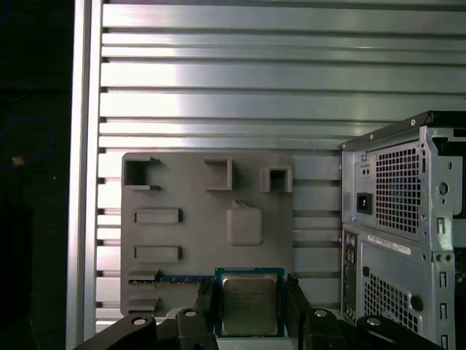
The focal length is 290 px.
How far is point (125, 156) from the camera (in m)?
0.333
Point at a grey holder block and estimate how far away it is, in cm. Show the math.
Location: (275, 178)
Edge pixels: (261, 179), (292, 179)
Apparent size = 292 - 261 = 31 px
Physical size ≈ 3.6 cm
Depth = focal length × physical size / apparent size = 290 × 3.6 / 31 = 33.7 cm
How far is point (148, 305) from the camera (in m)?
0.340
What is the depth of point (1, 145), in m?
1.205
